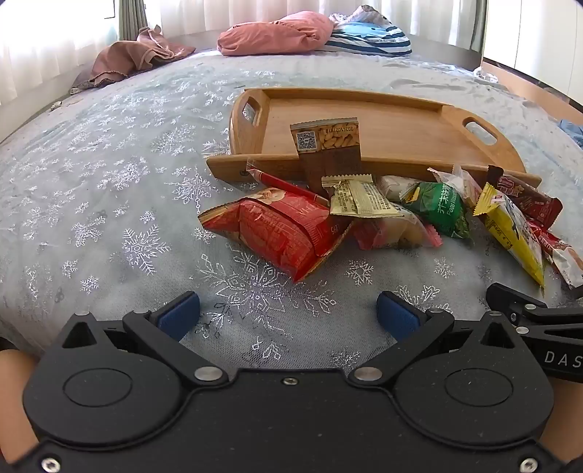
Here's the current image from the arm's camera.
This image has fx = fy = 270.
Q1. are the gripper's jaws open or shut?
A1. open

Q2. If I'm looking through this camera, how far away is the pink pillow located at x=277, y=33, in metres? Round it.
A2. 0.92 metres

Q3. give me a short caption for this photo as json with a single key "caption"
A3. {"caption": "a black gripper facing a pile of shiny snack packets and a wooden tray on a snowflake-print cover"}

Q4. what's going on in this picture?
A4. a black robot-style gripper is held open over a grey snowflake-patterned bed cover, with a bunch of colourful wrapped packets in front of a wooden tray.

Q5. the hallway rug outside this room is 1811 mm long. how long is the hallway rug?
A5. the hallway rug is 1811 mm long.

